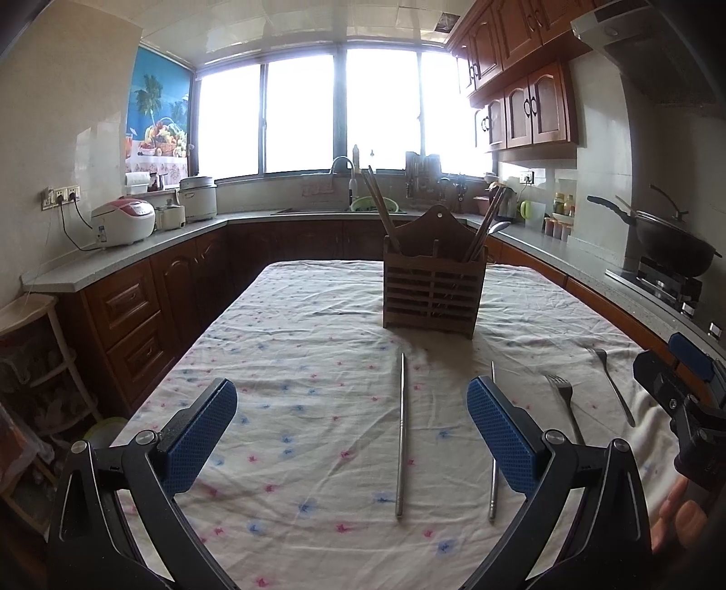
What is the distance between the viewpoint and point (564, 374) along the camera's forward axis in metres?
0.285

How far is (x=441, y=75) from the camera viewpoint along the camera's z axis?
172.1 cm

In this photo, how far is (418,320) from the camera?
0.409 m

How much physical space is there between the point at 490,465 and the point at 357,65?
260.8 centimetres

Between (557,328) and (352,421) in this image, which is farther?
(557,328)

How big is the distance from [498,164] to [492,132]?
0.567 m

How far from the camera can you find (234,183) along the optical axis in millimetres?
2021

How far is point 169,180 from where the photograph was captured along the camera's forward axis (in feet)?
5.788

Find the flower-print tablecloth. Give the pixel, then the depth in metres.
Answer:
(295,386), 0.298 metres

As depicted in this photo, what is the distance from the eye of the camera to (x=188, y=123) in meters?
1.845

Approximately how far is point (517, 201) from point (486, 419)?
209.7 cm

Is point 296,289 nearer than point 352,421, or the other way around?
point 352,421

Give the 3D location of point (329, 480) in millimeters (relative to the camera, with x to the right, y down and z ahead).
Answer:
(-15, 144, 188)

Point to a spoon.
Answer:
[497,225]

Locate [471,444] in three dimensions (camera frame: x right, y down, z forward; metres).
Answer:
(0.112, 0.134, 0.213)

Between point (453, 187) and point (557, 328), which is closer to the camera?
point (557, 328)

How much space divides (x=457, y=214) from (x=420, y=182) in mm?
339

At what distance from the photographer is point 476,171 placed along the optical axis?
1981 mm

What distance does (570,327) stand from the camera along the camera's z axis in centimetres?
39.4
